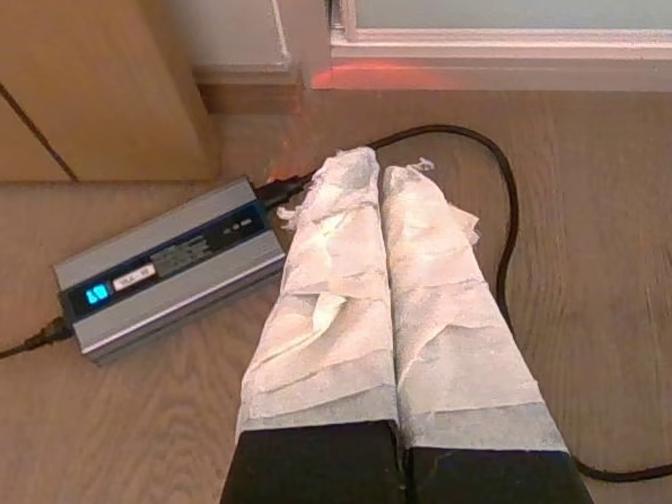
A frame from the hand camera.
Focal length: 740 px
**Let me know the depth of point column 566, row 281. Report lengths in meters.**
0.742 m from the camera.

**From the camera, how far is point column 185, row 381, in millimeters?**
That's 723 mm.

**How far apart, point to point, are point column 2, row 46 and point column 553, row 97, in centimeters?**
The distance is about 56.9 cm.

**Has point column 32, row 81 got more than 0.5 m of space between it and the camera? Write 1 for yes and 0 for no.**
1

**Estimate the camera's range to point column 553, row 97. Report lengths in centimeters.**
About 81.9 cm.

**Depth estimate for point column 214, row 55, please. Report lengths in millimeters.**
Looks like 762 mm.

